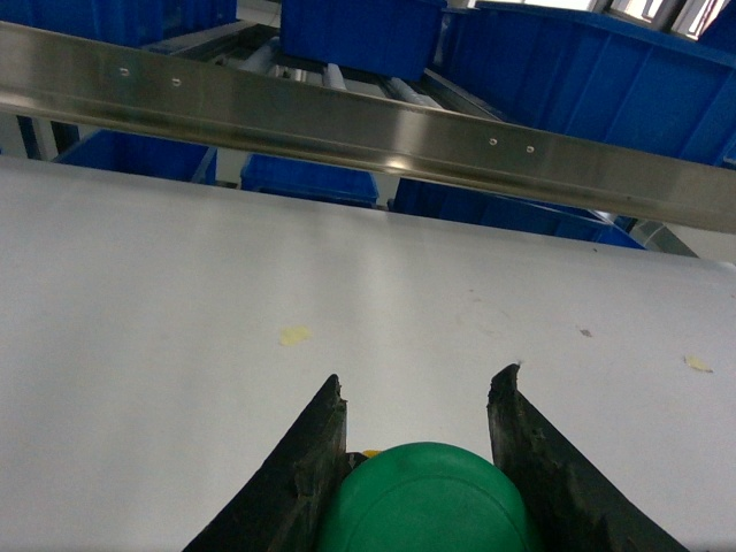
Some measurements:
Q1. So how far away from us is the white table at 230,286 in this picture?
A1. The camera is 50.3 centimetres from the white table at 230,286.

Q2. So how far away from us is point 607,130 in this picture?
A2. The camera is 64.5 centimetres from point 607,130.

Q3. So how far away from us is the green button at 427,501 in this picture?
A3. The camera is 7.1 centimetres from the green button at 427,501.

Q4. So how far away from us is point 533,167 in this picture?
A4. The camera is 63.8 centimetres from point 533,167.

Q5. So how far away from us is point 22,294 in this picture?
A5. The camera is 43.3 centimetres from point 22,294.

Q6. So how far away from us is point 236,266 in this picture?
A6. The camera is 53.1 centimetres from point 236,266.

